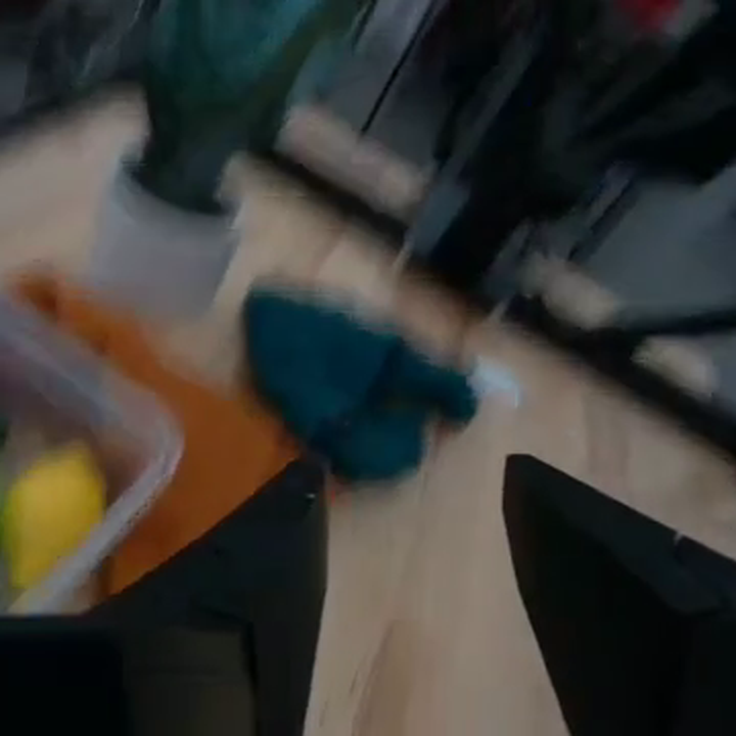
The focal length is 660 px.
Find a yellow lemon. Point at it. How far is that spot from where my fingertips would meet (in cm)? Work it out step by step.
Where the fingertips would meet: pixel (417, 491), depth: about 11.0 cm
Yellow lemon: pixel (54, 508), depth: about 27.5 cm
Forward = object depth - fingertip depth = 27.5 - 11.0 = 16.5 cm
Right of the fingertips: about -13.6 cm
Down from the fingertips: about 3.6 cm
Straight-line distance = sqrt(forward^2 + right^2 + down^2) = sqrt(16.5^2 + (-13.6)^2 + 3.6^2) = 21.7 cm
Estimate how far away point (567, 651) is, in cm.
8.2
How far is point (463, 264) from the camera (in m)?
0.639
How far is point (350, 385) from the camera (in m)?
0.413
